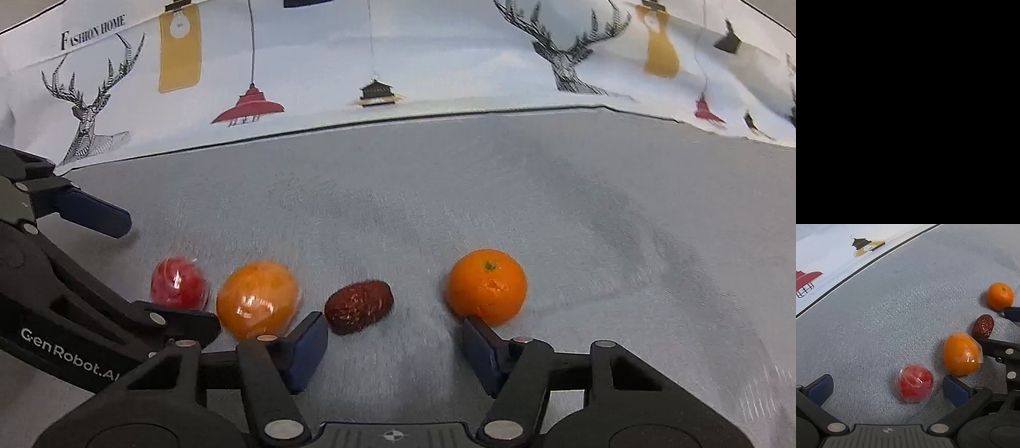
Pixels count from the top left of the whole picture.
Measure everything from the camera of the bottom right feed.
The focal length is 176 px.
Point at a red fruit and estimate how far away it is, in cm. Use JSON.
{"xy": [914, 383], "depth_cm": 13.4}
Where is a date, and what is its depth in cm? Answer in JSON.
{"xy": [983, 325], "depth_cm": 16.4}
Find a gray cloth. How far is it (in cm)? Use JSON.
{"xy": [870, 323], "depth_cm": 19.9}
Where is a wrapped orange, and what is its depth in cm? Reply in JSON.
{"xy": [961, 354], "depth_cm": 13.8}
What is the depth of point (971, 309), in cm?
18.9
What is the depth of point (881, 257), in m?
0.268
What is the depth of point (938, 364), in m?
0.160
